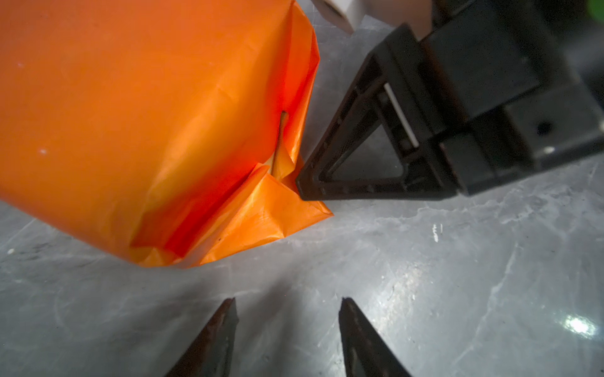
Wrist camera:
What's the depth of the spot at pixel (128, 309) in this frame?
approximately 12.2 cm
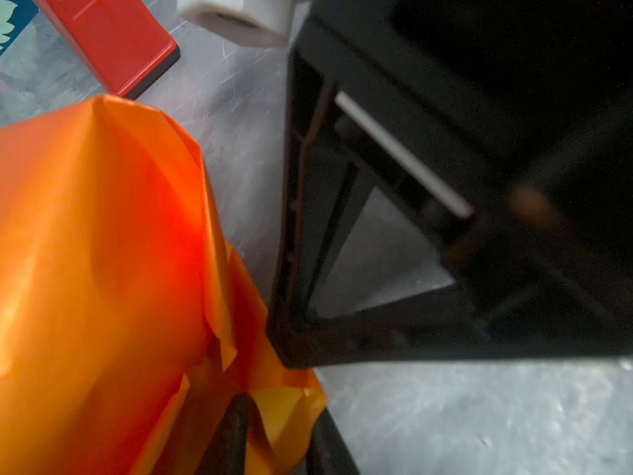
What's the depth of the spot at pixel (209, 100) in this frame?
approximately 18.1 cm
